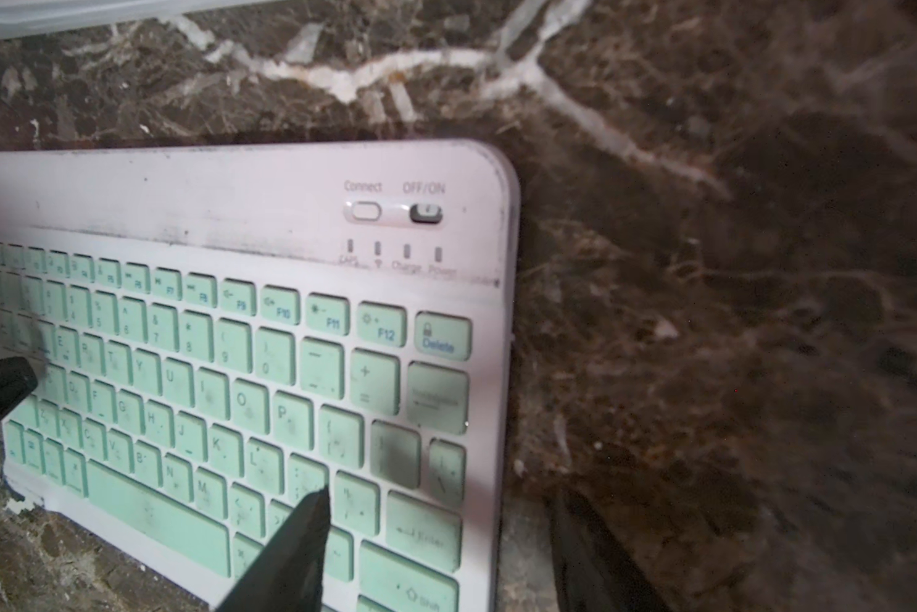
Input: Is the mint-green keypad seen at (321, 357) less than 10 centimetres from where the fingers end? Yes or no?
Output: yes
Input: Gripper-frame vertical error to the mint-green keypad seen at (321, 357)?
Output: 2.2 centimetres up
